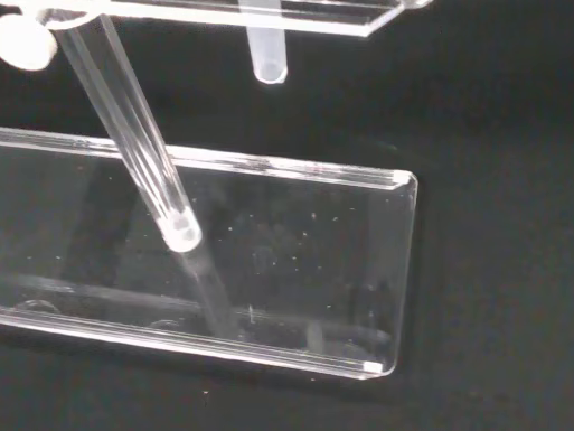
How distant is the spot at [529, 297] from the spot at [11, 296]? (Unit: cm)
22.0 cm
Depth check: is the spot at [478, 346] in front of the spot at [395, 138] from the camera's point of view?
Yes
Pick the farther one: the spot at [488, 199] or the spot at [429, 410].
The spot at [488, 199]
